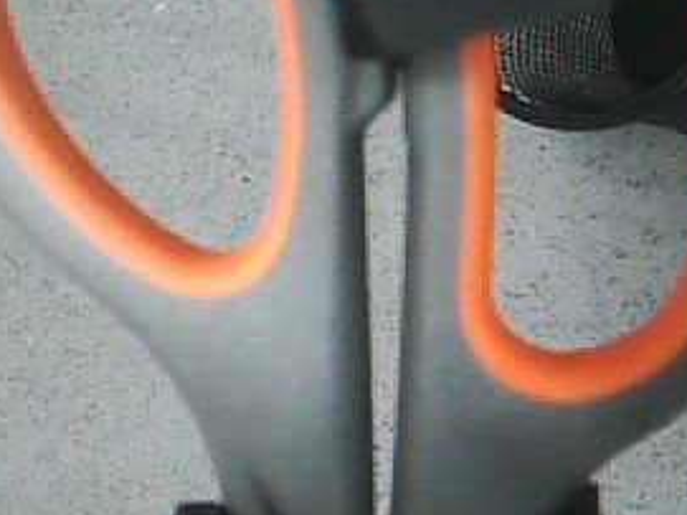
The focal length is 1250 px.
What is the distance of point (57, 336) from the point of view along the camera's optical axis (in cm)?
54.7

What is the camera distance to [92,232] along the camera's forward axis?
0.105 m

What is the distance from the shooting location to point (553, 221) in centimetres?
39.5

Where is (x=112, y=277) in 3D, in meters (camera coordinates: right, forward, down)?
(-0.019, 0.105, 0.002)

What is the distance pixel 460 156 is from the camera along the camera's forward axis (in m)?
0.102

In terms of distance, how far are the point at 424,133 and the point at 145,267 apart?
0.085ft

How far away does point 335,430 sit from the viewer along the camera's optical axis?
0.106 metres

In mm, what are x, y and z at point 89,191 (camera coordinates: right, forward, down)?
(-21, 106, -6)

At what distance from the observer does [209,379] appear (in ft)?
0.349

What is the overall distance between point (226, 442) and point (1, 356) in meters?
0.485

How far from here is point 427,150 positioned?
0.103m

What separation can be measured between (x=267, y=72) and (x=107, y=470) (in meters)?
0.181

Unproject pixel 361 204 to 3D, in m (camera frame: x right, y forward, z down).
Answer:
(0.001, 0.103, -0.004)

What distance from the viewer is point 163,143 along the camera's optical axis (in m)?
0.507

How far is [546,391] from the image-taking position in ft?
0.341

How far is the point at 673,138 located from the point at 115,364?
0.260 meters
